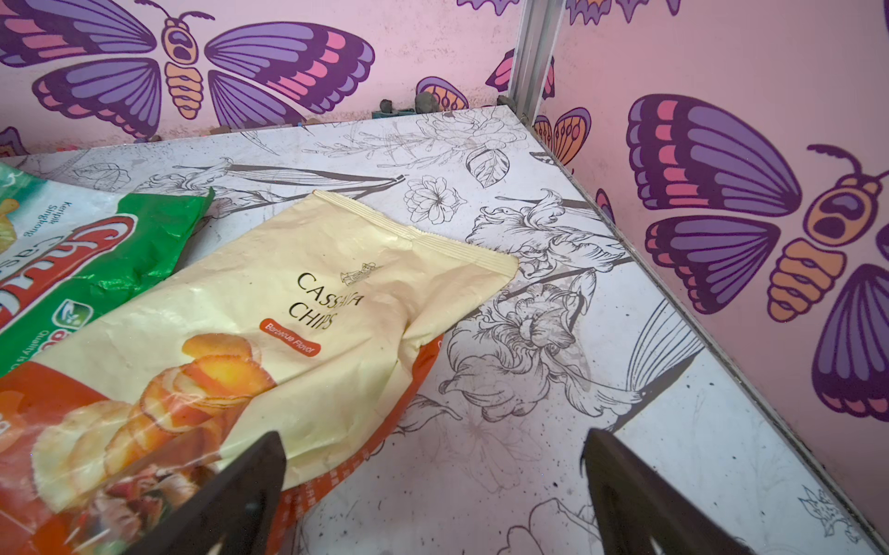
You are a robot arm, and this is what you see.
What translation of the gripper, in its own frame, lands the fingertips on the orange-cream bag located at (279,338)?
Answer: Left by 92 mm, then down by 25 mm, then forward by 82 mm.
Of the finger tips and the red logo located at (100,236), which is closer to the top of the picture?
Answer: The red logo located at (100,236).
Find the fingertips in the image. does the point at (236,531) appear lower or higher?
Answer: Lower.
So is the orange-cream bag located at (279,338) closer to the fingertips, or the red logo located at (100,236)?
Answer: The orange-cream bag.
